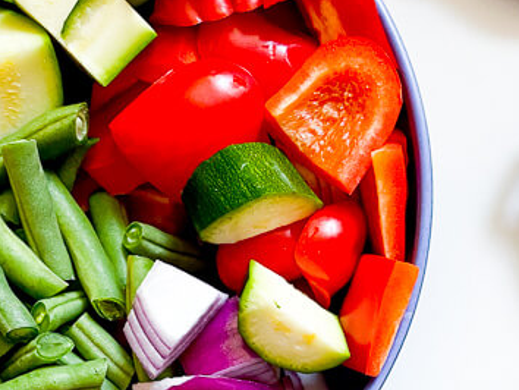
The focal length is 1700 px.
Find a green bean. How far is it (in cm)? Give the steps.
Pixel: (87, 254)
Endpoints: (52, 173), (115, 318)
Span in pixels = sqrt((115 - 52)^2 + (318 - 173)^2) = 158 px
Actual span: about 4.4 cm
Distance from the camera = focal length * actual span / span in pixels = 1700 * 4.4 / 158 = 47.3 cm
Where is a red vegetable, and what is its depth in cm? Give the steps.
Pixel: (337, 110)
Endpoints: (310, 170), (371, 41)
Span in pixels = sqrt((371 - 310)^2 + (170 - 41)^2) = 143 px
Actual span: about 3.9 cm
Distance from the camera = focal length * actual span / span in pixels = 1700 * 3.9 / 143 = 46.4 cm
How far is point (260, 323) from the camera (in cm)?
44.9
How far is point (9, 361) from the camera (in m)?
0.464
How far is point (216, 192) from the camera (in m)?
0.448
